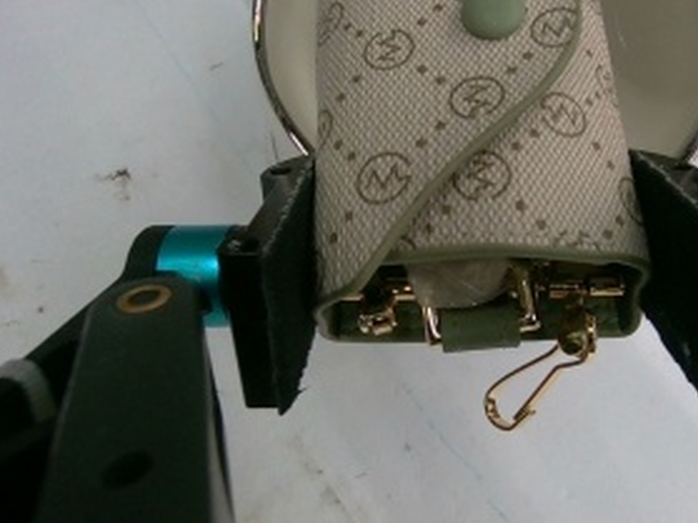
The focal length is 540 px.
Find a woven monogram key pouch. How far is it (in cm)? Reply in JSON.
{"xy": [479, 226], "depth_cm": 8.8}
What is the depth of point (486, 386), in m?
0.19
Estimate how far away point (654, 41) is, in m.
0.14
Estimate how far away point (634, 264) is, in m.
0.09
